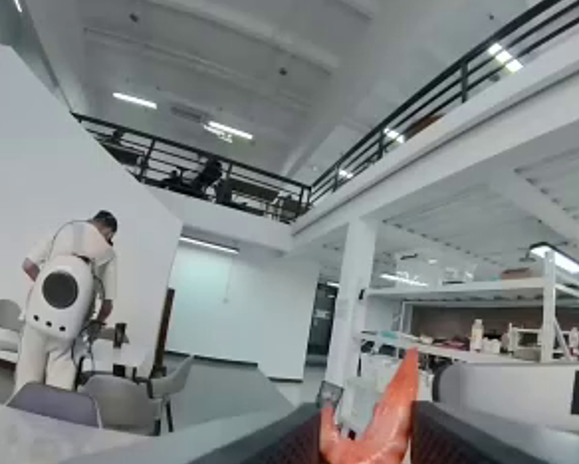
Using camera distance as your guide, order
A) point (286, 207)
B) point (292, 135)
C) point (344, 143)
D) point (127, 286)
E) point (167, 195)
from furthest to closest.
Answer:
point (292, 135) → point (344, 143) → point (286, 207) → point (167, 195) → point (127, 286)

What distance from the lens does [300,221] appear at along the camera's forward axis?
4904mm

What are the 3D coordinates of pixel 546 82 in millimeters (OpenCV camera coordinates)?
(1365, -903, 1202)

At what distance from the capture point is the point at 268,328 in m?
6.202

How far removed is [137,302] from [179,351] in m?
2.962

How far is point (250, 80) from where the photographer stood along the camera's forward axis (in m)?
6.792

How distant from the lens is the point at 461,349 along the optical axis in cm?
150.8

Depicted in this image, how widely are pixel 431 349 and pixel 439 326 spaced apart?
22.908 ft

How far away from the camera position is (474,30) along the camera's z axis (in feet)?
13.048

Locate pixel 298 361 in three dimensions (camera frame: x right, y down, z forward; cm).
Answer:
(10.7, 280.9, 620.5)

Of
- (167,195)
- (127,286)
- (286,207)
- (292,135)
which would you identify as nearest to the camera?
(127,286)

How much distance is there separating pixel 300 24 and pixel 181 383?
19.815ft

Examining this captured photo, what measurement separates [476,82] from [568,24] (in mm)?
957

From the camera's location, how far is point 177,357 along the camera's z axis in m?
5.492

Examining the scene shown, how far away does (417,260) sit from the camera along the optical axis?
7.151 feet

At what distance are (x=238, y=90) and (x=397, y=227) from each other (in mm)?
5559

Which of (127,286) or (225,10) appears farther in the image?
(225,10)

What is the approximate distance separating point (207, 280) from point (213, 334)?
107.0 cm

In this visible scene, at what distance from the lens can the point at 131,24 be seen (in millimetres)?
5692

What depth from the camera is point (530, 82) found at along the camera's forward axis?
1.280 m

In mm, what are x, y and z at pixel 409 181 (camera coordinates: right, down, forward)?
(984, -444, 2362)

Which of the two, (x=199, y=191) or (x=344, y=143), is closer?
(x=199, y=191)

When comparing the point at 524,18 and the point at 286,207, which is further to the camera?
the point at 286,207
